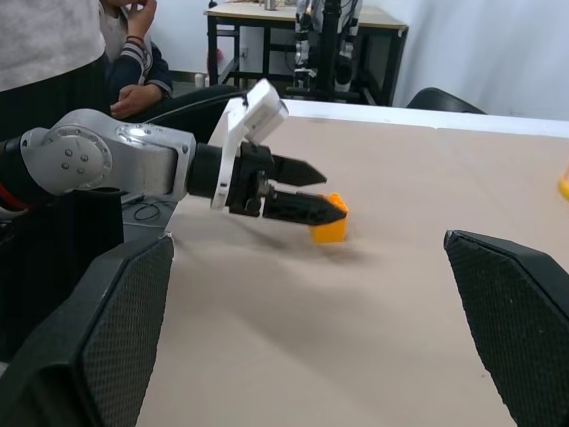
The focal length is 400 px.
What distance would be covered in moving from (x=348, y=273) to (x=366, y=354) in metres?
0.088

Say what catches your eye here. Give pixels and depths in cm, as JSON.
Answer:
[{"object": "seated person", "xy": [133, 23], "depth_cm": 116.3}]

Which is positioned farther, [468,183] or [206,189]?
[468,183]

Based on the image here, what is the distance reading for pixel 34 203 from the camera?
32.2 cm

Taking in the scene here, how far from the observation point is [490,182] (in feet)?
1.819

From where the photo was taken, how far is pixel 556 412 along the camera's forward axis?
0.066 metres

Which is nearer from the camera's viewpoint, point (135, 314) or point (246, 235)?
point (135, 314)

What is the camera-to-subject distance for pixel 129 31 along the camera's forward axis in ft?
3.805

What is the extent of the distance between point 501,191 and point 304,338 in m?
0.383

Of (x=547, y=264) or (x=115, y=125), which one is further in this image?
(x=115, y=125)

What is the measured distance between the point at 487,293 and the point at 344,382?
8.06 inches

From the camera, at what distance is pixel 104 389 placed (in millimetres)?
62

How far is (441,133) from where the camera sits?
0.708 metres

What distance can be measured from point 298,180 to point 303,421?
0.231 m

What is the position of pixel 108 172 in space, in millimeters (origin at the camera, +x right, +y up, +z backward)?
(-141, 33, -313)

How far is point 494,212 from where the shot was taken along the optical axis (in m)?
0.484

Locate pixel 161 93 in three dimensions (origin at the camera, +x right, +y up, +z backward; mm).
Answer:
(-374, 366, -1188)

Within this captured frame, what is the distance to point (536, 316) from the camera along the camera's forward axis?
70mm
